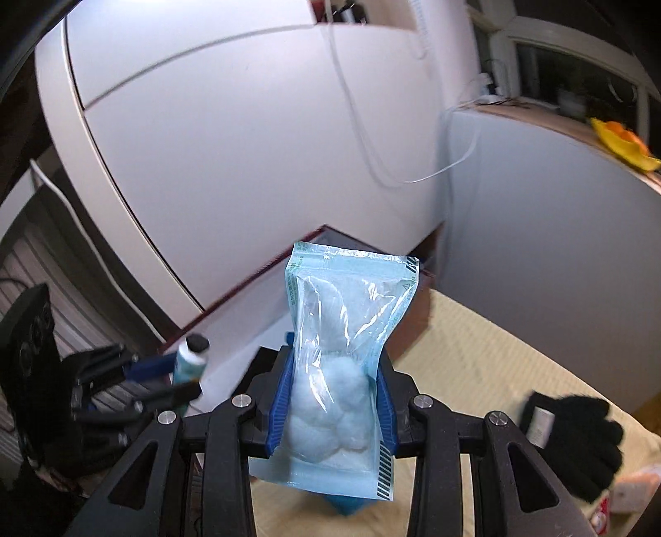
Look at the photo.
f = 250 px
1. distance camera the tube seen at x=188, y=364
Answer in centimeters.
14.2 centimetres.
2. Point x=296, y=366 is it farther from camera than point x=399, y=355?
No.
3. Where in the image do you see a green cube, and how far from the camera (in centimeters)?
Not in view.
